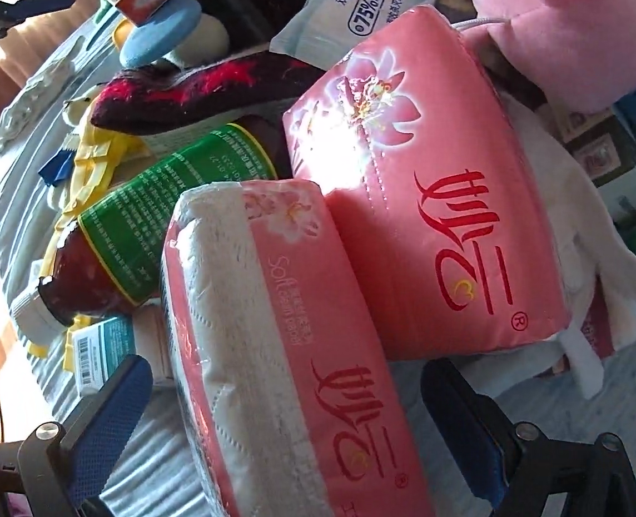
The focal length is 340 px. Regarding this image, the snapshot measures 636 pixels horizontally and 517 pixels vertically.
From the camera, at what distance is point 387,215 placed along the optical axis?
9.4 centimetres

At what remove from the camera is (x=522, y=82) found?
0.143m

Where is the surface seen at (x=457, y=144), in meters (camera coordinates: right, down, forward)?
(0.037, -0.030, 0.082)

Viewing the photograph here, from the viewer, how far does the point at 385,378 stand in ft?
0.277

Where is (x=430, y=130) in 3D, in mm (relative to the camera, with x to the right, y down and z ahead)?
(32, -35, 87)

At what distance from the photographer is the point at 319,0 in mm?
124

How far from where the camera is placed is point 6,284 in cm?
21.1

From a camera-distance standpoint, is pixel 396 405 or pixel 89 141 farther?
pixel 89 141

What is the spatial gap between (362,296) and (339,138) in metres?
0.053

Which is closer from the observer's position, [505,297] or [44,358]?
[505,297]

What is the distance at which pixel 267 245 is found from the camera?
8.8cm

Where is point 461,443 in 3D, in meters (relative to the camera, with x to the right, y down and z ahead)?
(0.043, 0.053, 0.083)

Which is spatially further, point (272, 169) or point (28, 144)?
point (28, 144)

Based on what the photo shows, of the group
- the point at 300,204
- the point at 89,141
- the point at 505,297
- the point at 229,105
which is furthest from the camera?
the point at 89,141

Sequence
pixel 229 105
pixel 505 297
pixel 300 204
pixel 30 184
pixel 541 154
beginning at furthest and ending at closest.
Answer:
pixel 30 184
pixel 229 105
pixel 541 154
pixel 300 204
pixel 505 297

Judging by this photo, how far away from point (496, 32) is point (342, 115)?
70mm

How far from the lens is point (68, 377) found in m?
0.169

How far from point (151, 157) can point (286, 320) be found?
173 mm

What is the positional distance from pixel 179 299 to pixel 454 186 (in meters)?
0.076

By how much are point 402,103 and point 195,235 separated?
7.0 cm

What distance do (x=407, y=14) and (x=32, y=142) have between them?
0.411 meters

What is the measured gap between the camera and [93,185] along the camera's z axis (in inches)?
6.81

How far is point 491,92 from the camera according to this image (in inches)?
3.39
